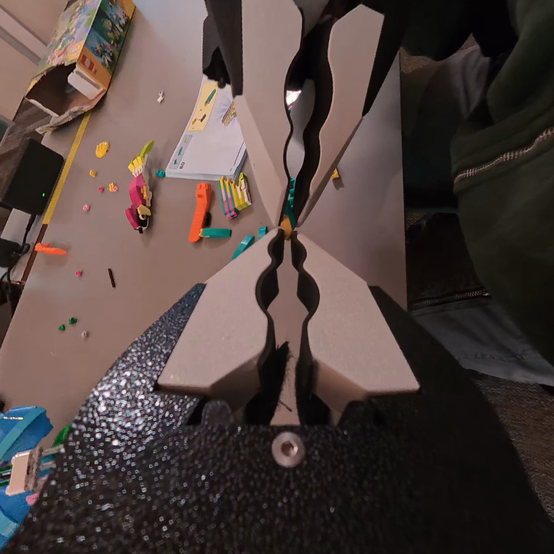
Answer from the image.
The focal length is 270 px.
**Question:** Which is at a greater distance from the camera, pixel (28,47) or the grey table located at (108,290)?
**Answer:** Of pixel (28,47) and the grey table located at (108,290), the more remote from the camera is pixel (28,47).

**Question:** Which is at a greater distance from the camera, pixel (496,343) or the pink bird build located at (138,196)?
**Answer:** Of pixel (496,343) and the pink bird build located at (138,196), the more remote from the camera is the pink bird build located at (138,196).

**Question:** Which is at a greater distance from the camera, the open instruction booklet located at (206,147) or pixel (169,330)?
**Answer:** Of the open instruction booklet located at (206,147) and pixel (169,330), the more remote from the camera is the open instruction booklet located at (206,147).

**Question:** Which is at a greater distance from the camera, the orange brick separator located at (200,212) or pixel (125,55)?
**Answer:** Of the orange brick separator located at (200,212) and pixel (125,55), the more remote from the camera is pixel (125,55).

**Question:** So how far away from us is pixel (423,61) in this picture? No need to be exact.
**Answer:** Pixel (423,61) appears at a camera distance of 95 centimetres.

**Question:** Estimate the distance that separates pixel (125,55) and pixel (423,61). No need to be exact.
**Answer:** Taking depth into account, pixel (125,55) and pixel (423,61) are 102 centimetres apart.

